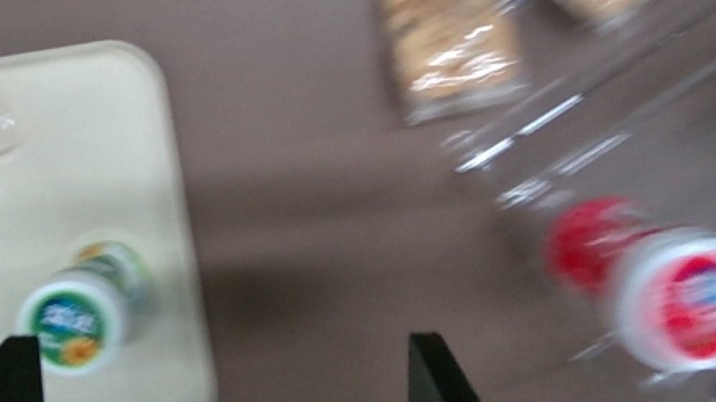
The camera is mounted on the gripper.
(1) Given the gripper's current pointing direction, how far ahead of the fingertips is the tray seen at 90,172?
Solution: 25.9 cm
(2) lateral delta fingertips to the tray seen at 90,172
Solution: 11.0 cm to the left
